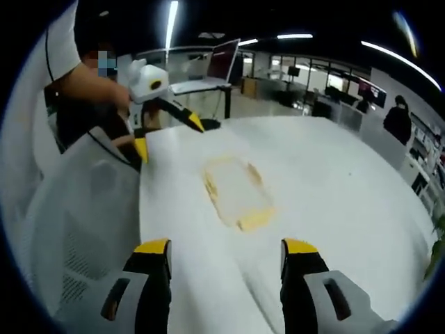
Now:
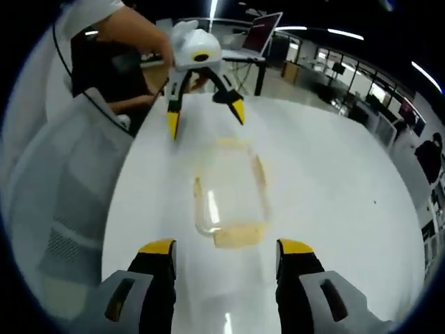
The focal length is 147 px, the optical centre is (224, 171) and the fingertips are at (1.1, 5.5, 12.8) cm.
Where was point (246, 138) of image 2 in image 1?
[232, 153]
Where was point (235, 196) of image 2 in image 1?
[242, 197]
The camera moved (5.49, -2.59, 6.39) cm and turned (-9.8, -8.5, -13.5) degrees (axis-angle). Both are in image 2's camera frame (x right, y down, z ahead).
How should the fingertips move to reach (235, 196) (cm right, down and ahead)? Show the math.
Match in image 1: (242, 197)
Lens distortion: small
With the camera's turn undone = (242, 197) rotated by (9.8, 8.5, 13.5) degrees = (260, 178)
Shift in x = 260 − 235 = 25 px
Pixels from centre = 260 − 224 = 36 px
Depth = (focal length × move right − pixels from centre × move ahead) ÷ shift = (147 × 5.49 − 36 × 6.39) ÷ 25 = (807.03 − 230.04) ÷ 25 = 576.99 ÷ 25 = 23.1 cm
Right of the camera = (x − centre x) × depth ÷ focal length = (235 − 224) × 23.1 ÷ 147 = 1.7 cm
Down from the camera = (y − centre y) × depth ÷ focal length = (196 − 171) × 23.1 ÷ 147 = 3.9 cm
Offset = (right, down, depth) − fingertips = (1.7, 3.9, 23.1) − (1.1, 5.5, 12.8) = (0.6, -1.6, 10.3) cm
Between the fingers? no
